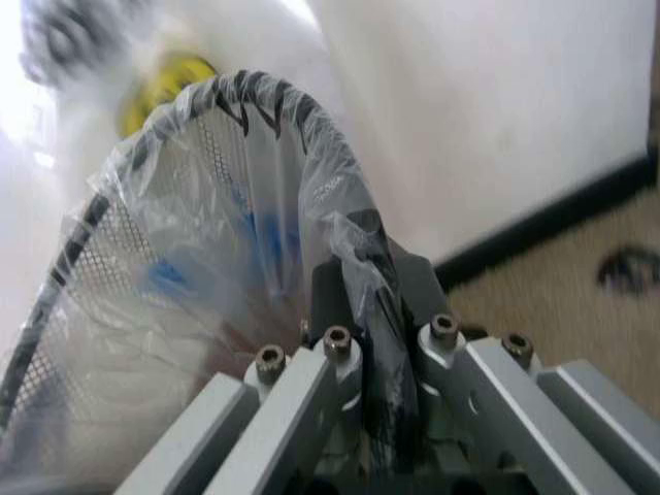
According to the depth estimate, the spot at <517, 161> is 17 inches from the camera.
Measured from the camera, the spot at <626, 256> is 17 inches away.
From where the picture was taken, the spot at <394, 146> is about 16 inches away.
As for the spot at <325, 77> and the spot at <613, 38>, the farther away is the spot at <613, 38>.
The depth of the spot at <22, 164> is 16 inches.
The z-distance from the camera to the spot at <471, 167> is 17 inches.
